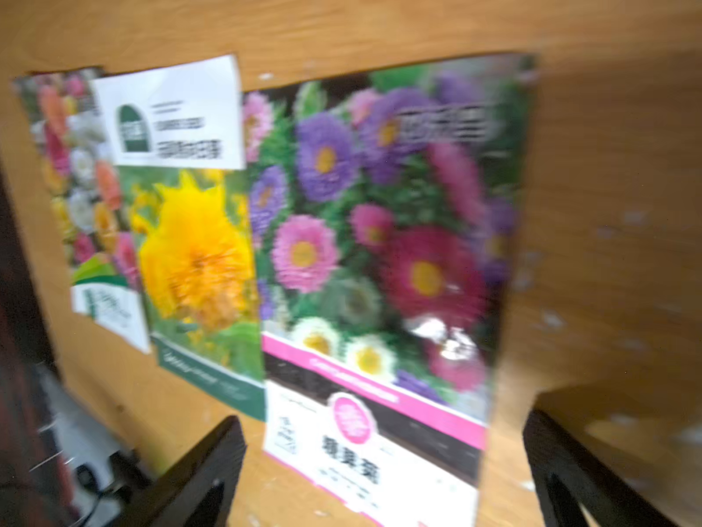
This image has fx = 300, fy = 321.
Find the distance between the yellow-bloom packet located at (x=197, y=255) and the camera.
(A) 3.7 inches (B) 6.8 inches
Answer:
(B) 6.8 inches
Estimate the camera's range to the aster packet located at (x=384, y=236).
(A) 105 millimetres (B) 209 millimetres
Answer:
(A) 105 millimetres
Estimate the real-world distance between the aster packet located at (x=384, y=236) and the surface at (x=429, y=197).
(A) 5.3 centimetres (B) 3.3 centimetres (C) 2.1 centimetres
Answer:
(C) 2.1 centimetres
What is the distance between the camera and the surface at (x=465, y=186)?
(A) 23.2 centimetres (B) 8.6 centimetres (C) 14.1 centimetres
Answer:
(B) 8.6 centimetres
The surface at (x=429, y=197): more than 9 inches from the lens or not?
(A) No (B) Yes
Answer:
(A) No
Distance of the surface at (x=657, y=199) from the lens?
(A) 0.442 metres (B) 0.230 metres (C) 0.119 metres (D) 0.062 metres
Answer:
(D) 0.062 metres
